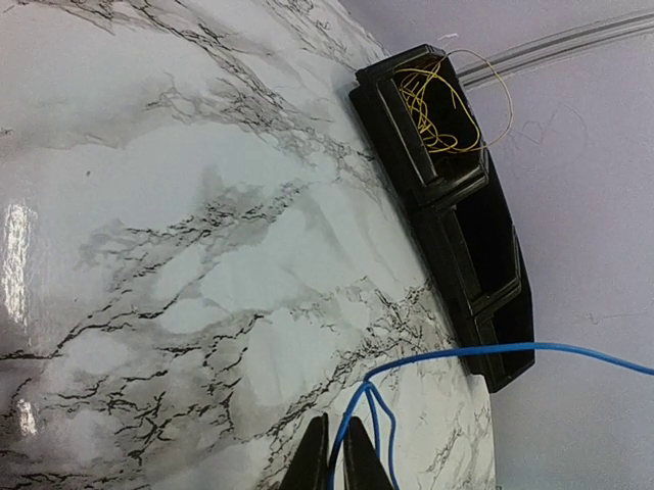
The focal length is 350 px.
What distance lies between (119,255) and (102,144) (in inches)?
1.63

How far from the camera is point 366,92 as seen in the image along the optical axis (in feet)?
0.811

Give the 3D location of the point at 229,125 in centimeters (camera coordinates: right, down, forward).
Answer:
(-5.1, -6.2, 15.6)

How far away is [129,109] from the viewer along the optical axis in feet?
0.367

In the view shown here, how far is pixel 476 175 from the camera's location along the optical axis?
0.900 ft

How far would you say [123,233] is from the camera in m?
0.103

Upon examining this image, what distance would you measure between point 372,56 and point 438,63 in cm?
8.7

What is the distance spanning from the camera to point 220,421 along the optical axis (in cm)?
11.5

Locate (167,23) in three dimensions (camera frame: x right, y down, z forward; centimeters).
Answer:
(-8.2, -11.3, 13.2)

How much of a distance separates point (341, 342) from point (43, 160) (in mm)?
166

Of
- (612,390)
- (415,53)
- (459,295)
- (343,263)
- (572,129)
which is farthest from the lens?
(572,129)

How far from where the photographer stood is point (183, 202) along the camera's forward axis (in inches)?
4.99

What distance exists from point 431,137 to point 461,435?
0.323 meters

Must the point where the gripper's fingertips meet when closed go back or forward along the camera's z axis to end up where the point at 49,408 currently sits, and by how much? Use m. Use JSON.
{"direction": "back", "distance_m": 0.024}

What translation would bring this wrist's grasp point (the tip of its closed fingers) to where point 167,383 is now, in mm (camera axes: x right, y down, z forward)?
(-58, -8, 10)

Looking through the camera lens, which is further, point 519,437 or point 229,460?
point 519,437

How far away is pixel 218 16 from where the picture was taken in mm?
163

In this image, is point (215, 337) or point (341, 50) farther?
point (341, 50)

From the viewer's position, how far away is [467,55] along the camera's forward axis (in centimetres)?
49.1

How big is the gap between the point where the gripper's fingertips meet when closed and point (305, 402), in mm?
66

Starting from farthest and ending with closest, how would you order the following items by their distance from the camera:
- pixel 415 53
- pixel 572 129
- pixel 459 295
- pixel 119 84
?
pixel 572 129, pixel 459 295, pixel 415 53, pixel 119 84

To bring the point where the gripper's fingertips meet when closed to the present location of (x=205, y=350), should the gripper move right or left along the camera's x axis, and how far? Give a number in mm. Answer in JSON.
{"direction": "left", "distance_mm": 49}

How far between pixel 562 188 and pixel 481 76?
0.241 metres

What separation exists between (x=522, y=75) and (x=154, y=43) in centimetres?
59.1

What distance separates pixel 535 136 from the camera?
47.8 cm

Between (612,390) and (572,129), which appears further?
(572,129)

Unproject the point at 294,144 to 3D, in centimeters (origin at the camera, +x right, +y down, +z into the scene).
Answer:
(-2.3, -6.3, 19.6)
